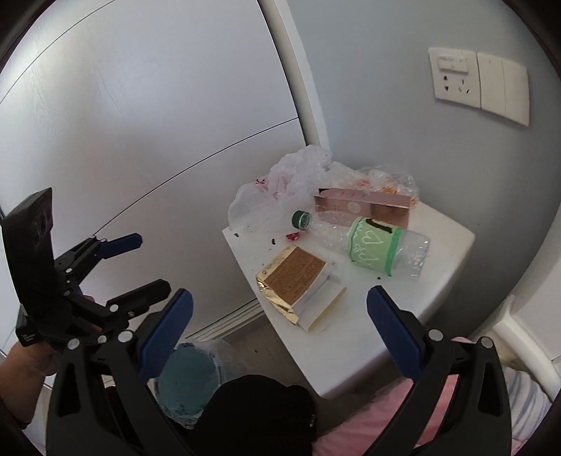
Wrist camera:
Q1. What is the true 3D distance from the bin at [189, 379] to the pink carton at [361, 205], in mm?
A1. ~707 millimeters.

Q2. From where this photo was taken, how far away is the gold foil packet at [295, 281], in mm?
A2. ~282 millimeters.

Q3. How far is the point at [373, 341] away from the gold foil packet at [295, 281], in mm?
A3. ~129 millimeters.

